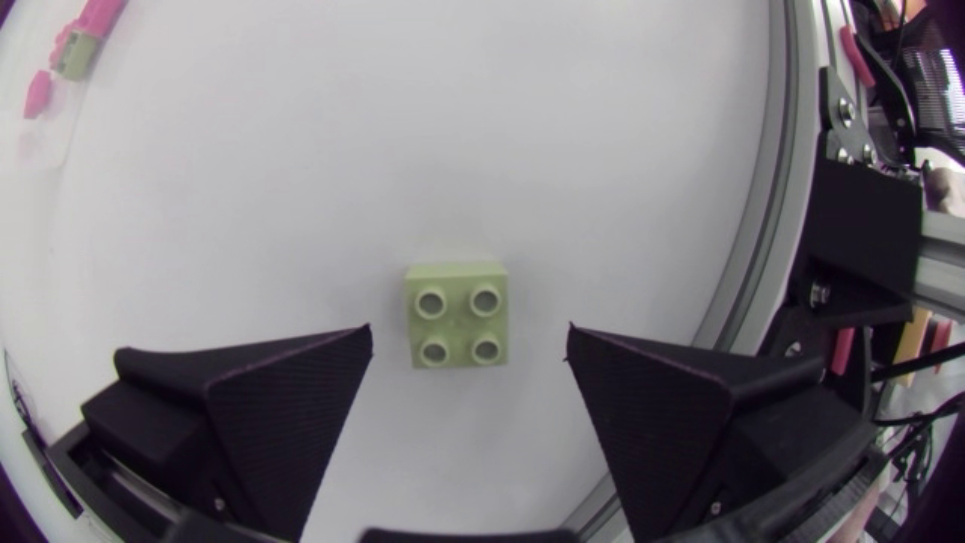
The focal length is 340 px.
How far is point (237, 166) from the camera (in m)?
0.111
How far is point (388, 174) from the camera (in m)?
0.115
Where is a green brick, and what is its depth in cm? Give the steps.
Location: (457, 294)
Opposite edges: (407, 315), (507, 315)
Apparent size = 507 - 407 = 100 px
True size ≈ 3.0 cm
Distance = focal length · true size / apparent size = 340 · 3.0 / 100 = 10.2 cm
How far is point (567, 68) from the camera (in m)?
0.112
